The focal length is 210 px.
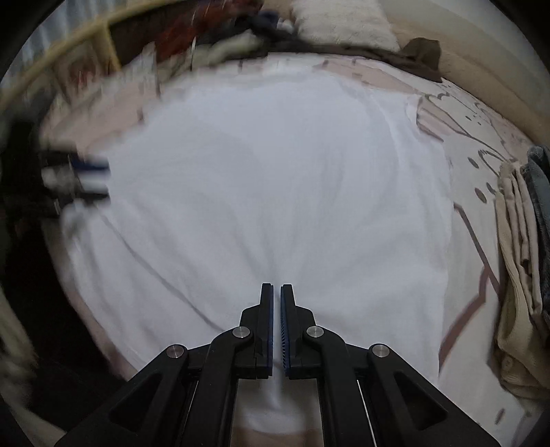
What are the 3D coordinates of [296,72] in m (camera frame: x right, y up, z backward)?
(0.041, 0.342, -0.347)

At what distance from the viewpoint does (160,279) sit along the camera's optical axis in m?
0.13

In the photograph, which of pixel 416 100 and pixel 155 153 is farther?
pixel 416 100

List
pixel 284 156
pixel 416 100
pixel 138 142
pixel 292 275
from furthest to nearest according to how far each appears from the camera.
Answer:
pixel 416 100
pixel 138 142
pixel 284 156
pixel 292 275

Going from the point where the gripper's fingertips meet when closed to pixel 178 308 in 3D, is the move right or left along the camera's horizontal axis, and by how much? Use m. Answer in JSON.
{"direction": "left", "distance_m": 0.067}

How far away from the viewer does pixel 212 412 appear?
3.6cm

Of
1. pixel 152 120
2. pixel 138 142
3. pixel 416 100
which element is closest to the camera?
pixel 138 142

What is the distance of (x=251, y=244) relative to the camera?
0.15 meters

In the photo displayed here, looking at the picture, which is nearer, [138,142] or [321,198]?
[321,198]

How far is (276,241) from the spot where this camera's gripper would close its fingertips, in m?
0.04

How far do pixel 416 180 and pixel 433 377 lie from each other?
0.18m

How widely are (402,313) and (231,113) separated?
11.53 inches

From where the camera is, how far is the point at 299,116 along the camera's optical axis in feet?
0.78

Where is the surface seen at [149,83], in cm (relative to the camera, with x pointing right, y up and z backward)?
(-34.6, 41.2, -38.0)

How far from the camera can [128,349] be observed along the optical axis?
0.11 metres

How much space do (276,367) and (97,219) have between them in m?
0.22

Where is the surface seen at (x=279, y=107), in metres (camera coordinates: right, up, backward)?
(0.003, 0.177, -0.254)

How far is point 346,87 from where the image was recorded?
0.995 feet

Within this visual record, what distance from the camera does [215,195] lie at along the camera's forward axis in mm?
171

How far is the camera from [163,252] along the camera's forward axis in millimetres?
145

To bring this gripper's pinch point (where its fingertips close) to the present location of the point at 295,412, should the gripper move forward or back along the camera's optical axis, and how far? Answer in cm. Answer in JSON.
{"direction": "back", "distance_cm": 4.0}

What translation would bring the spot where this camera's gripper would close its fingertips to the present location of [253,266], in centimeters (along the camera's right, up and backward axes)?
(-1.7, 1.6, -1.0)

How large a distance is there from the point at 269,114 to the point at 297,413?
0.979 ft

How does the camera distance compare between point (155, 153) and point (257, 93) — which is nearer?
point (155, 153)

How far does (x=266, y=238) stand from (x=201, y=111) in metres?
0.24

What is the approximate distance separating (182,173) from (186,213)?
5.3cm

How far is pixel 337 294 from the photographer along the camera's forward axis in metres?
0.13
